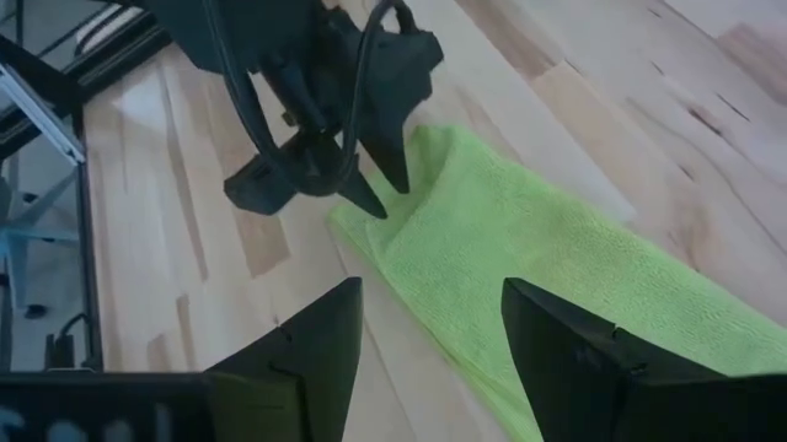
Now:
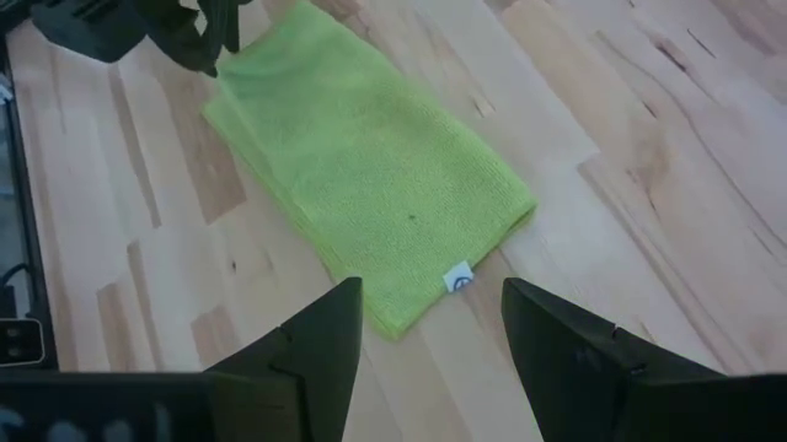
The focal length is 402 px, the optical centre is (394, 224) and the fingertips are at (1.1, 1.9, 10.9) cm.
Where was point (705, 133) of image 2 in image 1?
[744, 192]
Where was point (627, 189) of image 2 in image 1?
[669, 250]
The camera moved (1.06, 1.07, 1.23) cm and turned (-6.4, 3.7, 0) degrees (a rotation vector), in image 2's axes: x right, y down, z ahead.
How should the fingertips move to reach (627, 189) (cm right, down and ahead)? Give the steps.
In image 1: (669, 250)
Lens distortion: small
Corrected for the turn = (669, 250) rotated by (6.4, -3.7, 0) degrees = (632, 205)
Shift in y = 205 - 189 = 16 px
Pixels from centre = 205 - 224 = -19 px
Depth = (focal length × move down - pixels from centre × move ahead) / shift = (402 × 1.07 - (-19) × 1.23) / 16 = (430.14 - (-23.37)) / 16 = 453.51 / 16 = 28.3 cm
Right of the camera ≈ 16.6 cm
Down from the camera ≈ -2.5 cm
Offset = (right, down, depth) - fingertips = (16.6, -2.5, 28.3) - (1.1, 1.9, 10.9) = (15.5, -4.4, 17.4) cm
Would the fingertips close on that exact spot? no
